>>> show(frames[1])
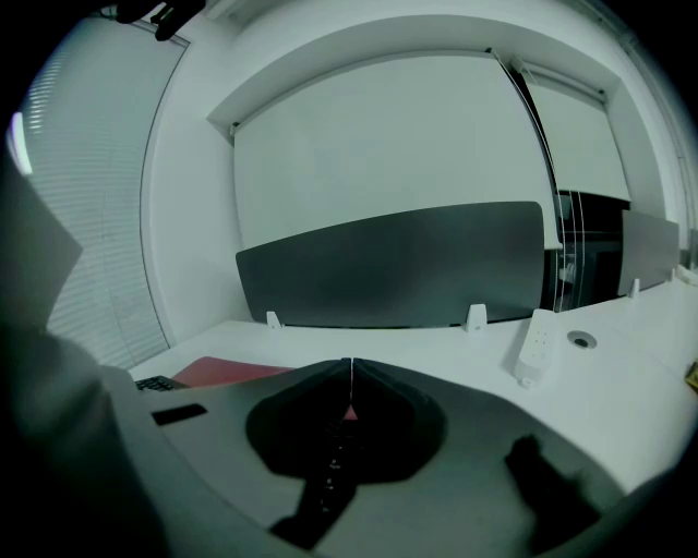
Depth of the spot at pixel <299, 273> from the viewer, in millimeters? 389 mm
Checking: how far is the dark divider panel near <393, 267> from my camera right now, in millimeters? 317 mm
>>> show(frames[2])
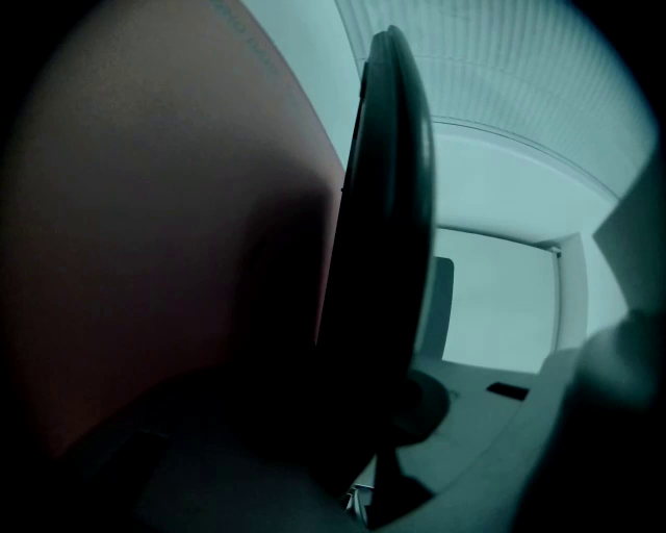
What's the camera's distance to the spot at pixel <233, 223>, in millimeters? 63 mm
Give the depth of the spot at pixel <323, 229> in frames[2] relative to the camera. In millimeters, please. 154 mm
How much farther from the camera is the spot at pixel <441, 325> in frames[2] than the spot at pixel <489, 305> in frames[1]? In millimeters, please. 67 mm
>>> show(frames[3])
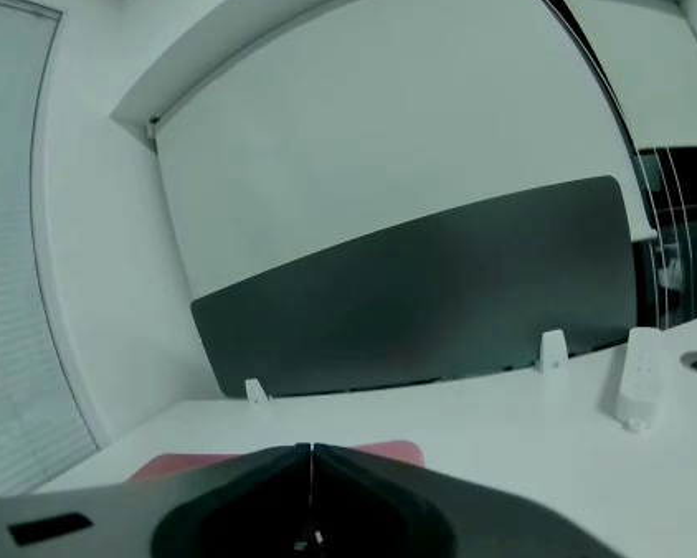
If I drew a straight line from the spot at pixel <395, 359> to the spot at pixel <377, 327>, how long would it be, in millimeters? 57 mm
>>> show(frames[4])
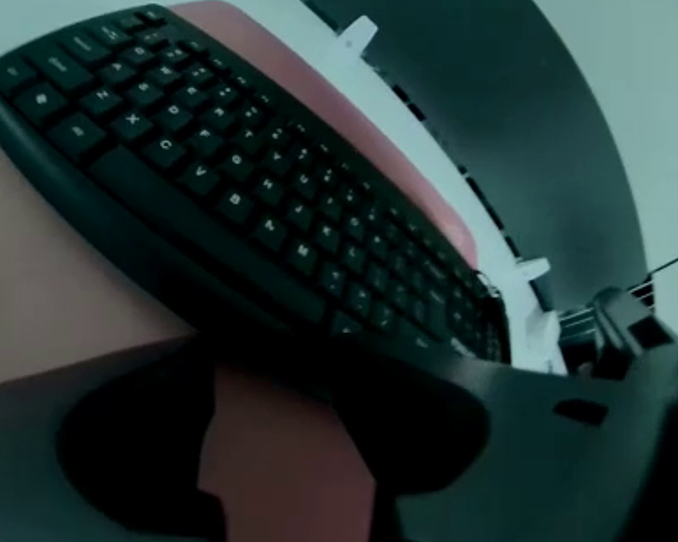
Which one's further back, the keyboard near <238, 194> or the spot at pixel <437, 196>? the spot at pixel <437, 196>
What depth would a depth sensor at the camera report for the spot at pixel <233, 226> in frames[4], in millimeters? 94 mm
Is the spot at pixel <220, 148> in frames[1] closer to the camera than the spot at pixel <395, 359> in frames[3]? no
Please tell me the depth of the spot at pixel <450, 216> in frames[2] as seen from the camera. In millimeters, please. 533 mm
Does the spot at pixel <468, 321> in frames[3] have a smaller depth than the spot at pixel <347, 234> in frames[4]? no
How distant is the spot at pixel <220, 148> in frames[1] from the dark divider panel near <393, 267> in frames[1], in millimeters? 992 mm
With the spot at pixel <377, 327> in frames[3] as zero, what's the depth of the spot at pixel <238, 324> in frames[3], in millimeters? 65 mm
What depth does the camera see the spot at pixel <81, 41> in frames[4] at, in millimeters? 56 mm
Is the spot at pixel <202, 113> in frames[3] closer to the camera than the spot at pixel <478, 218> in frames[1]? no
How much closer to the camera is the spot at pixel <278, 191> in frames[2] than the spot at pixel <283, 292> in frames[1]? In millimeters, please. 336 mm
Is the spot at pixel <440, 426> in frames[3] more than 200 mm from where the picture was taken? yes
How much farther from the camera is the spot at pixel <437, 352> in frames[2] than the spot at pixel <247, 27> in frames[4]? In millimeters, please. 152 mm
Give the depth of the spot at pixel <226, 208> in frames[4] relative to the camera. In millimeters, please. 92 mm
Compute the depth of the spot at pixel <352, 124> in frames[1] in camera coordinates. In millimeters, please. 432 mm
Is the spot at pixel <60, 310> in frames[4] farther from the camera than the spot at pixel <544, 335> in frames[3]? no
